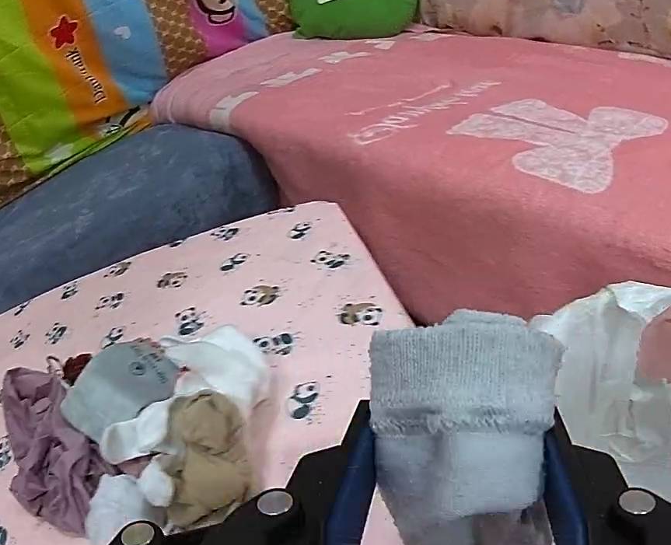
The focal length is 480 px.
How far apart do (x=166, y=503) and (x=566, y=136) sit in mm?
533

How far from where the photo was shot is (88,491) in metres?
0.259

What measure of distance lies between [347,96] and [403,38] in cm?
43.4

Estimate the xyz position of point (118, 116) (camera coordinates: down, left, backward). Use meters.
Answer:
(-0.354, 0.524, -0.998)

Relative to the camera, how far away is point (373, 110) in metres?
0.637

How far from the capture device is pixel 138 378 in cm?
30.5

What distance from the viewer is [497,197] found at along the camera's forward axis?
44.0 cm

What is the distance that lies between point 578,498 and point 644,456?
446 mm

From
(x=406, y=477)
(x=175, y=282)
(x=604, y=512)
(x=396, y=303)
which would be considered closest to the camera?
(x=604, y=512)

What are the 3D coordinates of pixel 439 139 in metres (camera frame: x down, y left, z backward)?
(-0.153, -0.114, -0.525)

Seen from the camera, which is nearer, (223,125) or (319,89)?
(319,89)

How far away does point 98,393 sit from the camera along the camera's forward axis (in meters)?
0.295

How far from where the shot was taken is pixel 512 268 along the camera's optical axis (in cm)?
45.6

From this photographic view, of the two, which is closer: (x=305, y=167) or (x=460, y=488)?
(x=460, y=488)

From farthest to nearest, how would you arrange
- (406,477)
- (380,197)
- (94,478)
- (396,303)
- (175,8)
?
(175,8)
(380,197)
(396,303)
(94,478)
(406,477)

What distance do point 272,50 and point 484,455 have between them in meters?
1.177

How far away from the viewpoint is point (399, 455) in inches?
3.76

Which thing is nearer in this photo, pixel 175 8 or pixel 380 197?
pixel 380 197

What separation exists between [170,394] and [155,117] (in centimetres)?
92.3

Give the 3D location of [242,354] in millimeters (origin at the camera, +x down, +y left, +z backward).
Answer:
(56, 68, -333)

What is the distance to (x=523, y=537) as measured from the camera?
8.8 centimetres

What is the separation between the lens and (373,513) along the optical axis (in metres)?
0.249

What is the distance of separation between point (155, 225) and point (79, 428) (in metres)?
0.499
